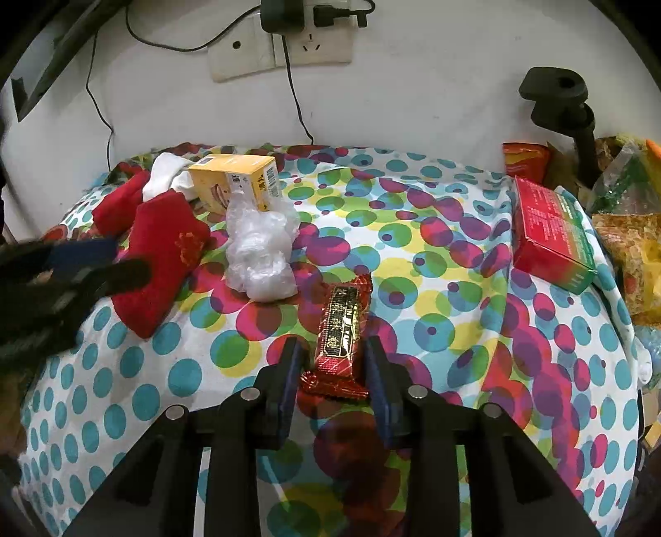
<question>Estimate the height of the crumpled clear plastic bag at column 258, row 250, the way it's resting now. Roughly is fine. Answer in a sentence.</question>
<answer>I'd say 41 millimeters.</answer>
